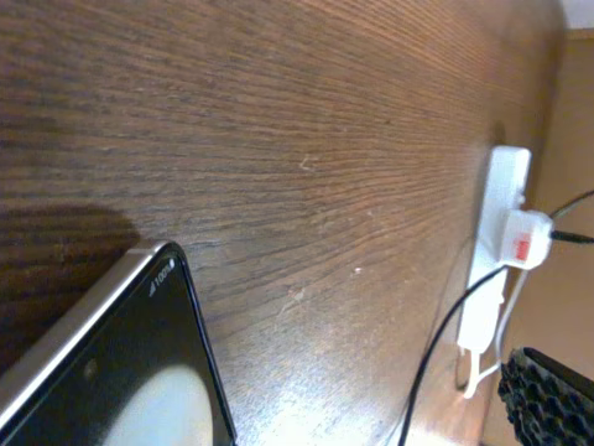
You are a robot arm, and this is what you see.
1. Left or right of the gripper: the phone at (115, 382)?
left
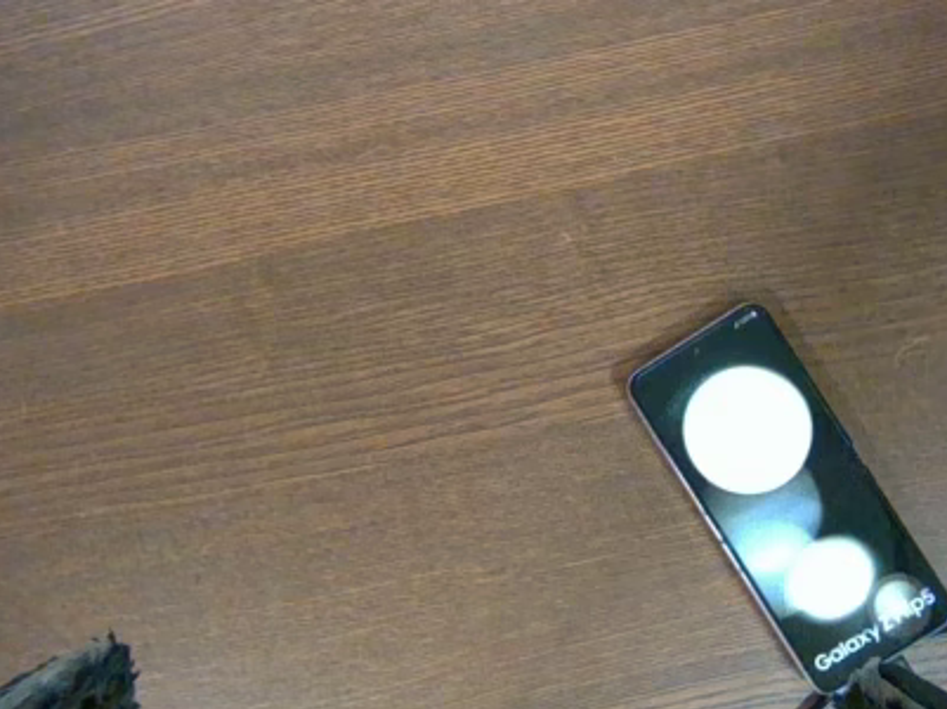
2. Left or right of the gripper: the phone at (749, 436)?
right
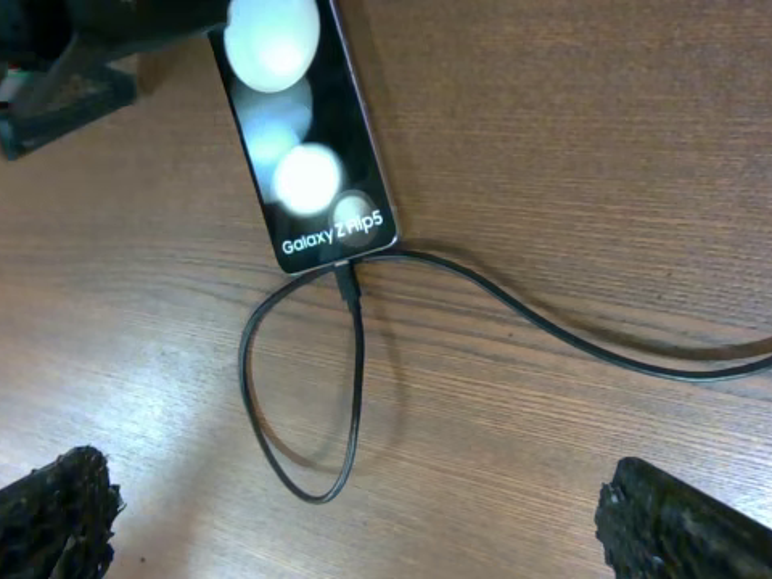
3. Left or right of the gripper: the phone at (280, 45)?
left
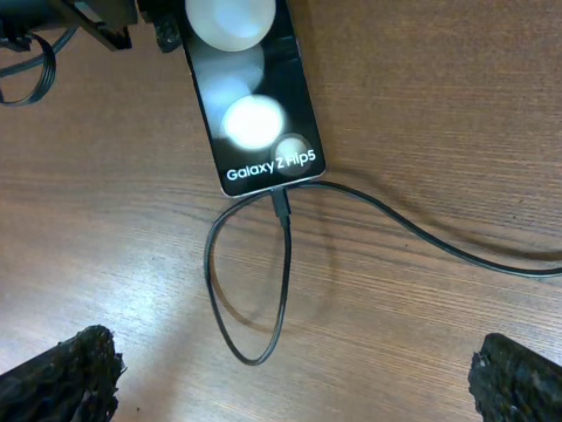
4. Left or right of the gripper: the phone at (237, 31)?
left
